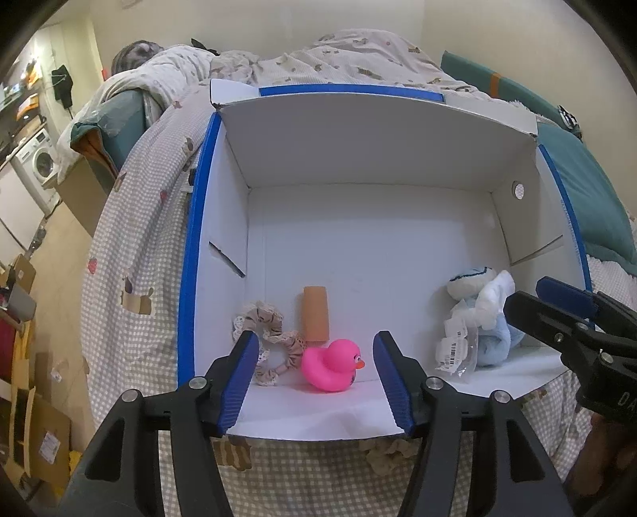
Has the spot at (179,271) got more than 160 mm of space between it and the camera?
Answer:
yes
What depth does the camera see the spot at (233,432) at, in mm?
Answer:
about 99 mm
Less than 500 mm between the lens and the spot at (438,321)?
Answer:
yes
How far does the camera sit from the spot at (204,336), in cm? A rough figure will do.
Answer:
about 13 cm
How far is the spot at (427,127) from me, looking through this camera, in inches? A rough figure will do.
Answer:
about 7 in
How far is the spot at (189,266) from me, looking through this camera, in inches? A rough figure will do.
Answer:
about 5 in
